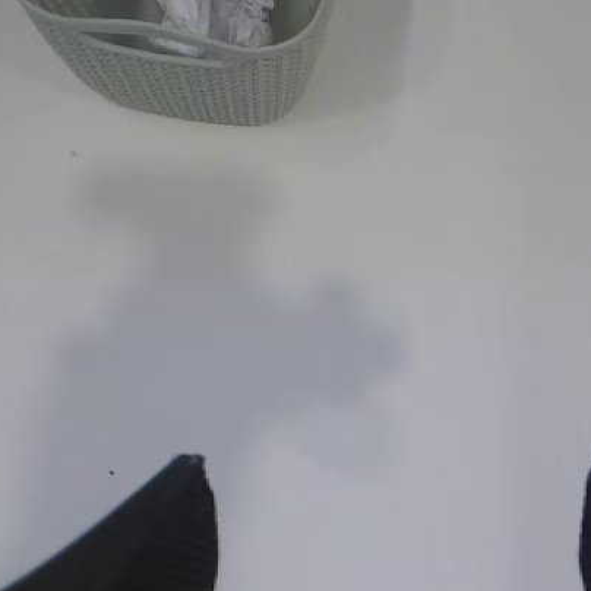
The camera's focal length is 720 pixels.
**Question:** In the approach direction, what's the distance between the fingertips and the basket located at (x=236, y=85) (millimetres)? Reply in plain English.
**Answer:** I'd say 289 mm.

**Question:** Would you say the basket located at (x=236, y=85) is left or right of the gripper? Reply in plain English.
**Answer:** Left, I think.

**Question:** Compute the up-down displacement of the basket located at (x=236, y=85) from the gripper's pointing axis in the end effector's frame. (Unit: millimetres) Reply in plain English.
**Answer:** Roughly 31 mm up.

